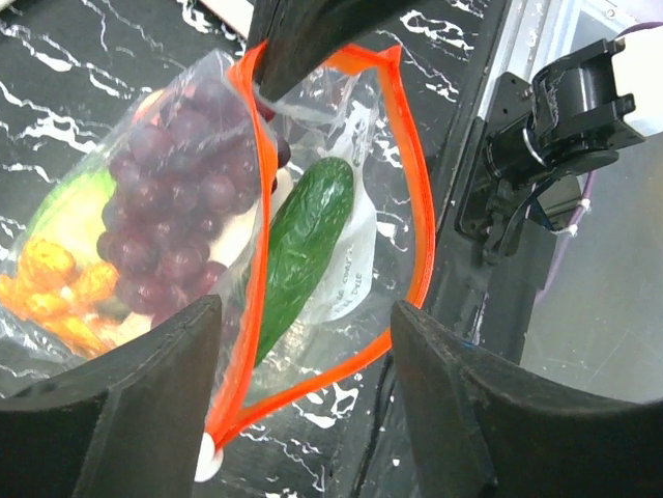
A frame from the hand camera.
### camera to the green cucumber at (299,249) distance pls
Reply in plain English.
The green cucumber at (299,249) has a depth from the camera of 25cm.

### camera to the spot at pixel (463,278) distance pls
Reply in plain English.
The spot at pixel (463,278) has a depth from the camera of 44cm.

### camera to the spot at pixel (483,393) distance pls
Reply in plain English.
The spot at pixel (483,393) has a depth from the camera of 7cm.

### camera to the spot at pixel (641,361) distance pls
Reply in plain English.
The spot at pixel (641,361) has a depth from the camera of 49cm.

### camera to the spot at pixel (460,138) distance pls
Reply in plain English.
The spot at pixel (460,138) has a depth from the camera of 47cm.

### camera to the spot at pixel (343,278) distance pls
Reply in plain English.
The spot at pixel (343,278) has a depth from the camera of 27cm.

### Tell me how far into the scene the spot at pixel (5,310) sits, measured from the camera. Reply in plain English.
Along the camera's viewing axis, the spot at pixel (5,310) is 30cm out.

